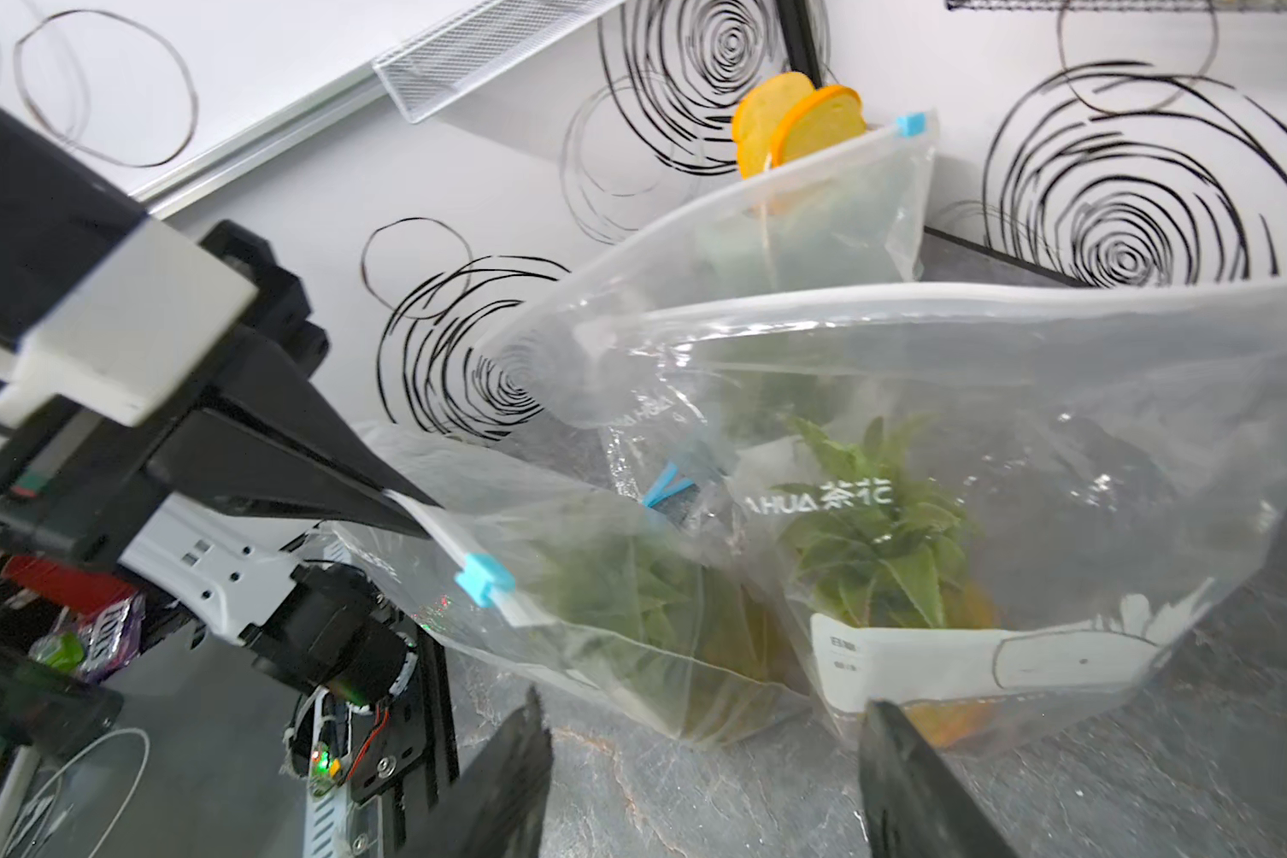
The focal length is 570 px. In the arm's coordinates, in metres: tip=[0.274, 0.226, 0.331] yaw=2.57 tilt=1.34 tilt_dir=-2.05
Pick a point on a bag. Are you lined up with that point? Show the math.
Bag: at (1013, 472)
Going straight down, the gripper lands: below the picture
Error right in the picture ≈ 0.085 m
Error up in the picture ≈ 0.103 m
Picture right, in the arm's axes = (cos(yaw), sin(yaw)) = (cos(2.57), sin(2.57)) = (-0.841, 0.541)
Picture up, in the arm's axes = (-sin(yaw), cos(yaw)) = (-0.541, -0.841)
Move = error right · picture right + error up · picture up = 0.085 · (-0.841, 0.541) + 0.103 · (-0.541, -0.841) = (-0.127, -0.041) m
New position = tip + move = (0.274, 0.226) + (-0.127, -0.041) = (0.147, 0.185) m
Distance to move = √((-0.127)² + (-0.041)²) = 0.133 m
Lined up (within 0.02 m)? 0.133 ≥ 0.02, so no
